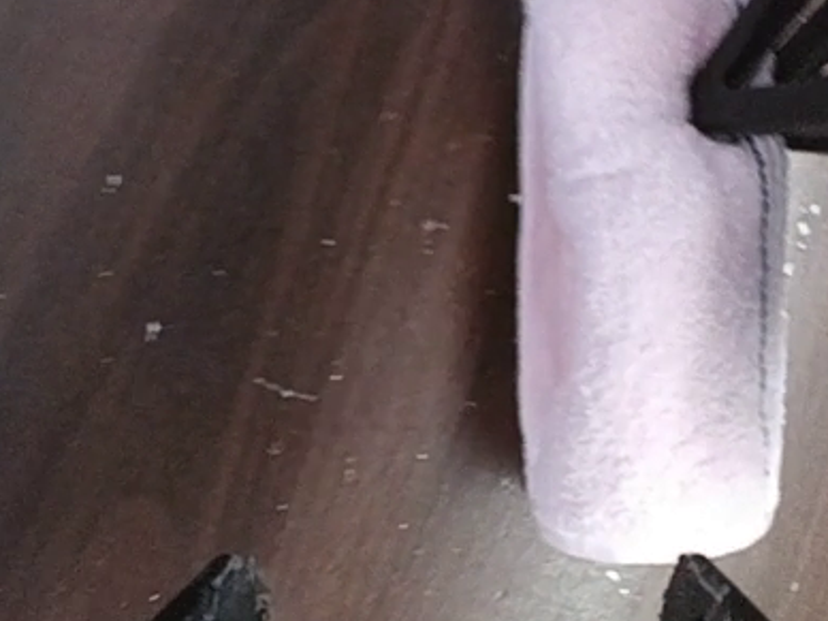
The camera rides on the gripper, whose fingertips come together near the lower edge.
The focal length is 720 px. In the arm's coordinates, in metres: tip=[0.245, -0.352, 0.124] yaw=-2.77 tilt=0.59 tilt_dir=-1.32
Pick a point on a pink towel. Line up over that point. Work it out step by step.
Pink towel: pixel (654, 220)
Where the gripper would land: (428, 467)
Gap right in the picture ~ 0.049 m
Gap up in the picture ~ 0.065 m
Picture right, in the arm's axes = (cos(yaw), sin(yaw)) = (cos(-2.77), sin(-2.77)) = (-0.932, -0.363)
Picture up, in the arm's axes = (-sin(yaw), cos(yaw)) = (0.363, -0.932)
Move = gap right * picture right + gap up * picture up = 0.049 * (-0.932, -0.363) + 0.065 * (0.363, -0.932) = (-0.022, -0.078) m
New position = tip + move = (0.245, -0.352) + (-0.022, -0.078) = (0.223, -0.430) m
Distance to move = sqrt((-0.022)**2 + (-0.078)**2) = 0.081 m
Lined up already (within 0.02 m)? 0.081 >= 0.02, so no
